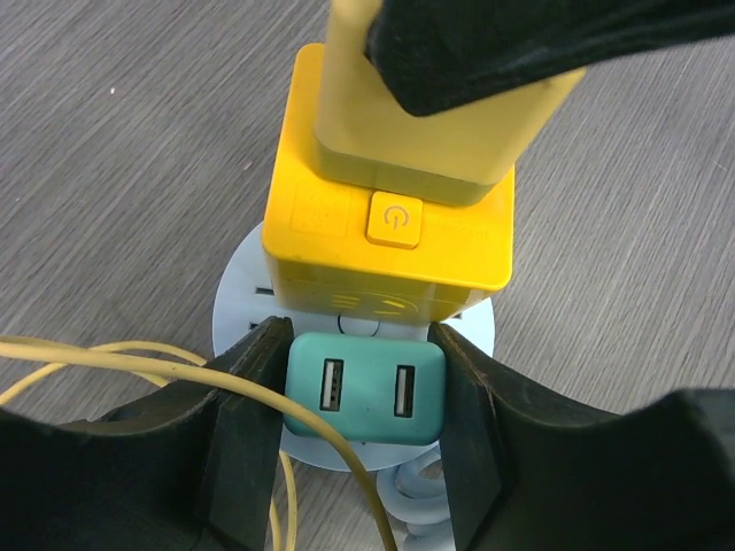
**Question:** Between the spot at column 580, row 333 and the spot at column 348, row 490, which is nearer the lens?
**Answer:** spot at column 348, row 490

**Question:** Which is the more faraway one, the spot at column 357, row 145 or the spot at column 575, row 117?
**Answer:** spot at column 575, row 117

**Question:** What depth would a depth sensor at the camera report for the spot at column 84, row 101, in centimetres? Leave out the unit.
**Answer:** 18.6

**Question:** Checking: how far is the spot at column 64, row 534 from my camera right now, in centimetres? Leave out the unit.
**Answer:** 4.3

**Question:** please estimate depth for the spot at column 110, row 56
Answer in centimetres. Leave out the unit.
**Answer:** 19.2

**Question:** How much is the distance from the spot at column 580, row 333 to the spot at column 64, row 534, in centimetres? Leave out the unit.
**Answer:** 21.0

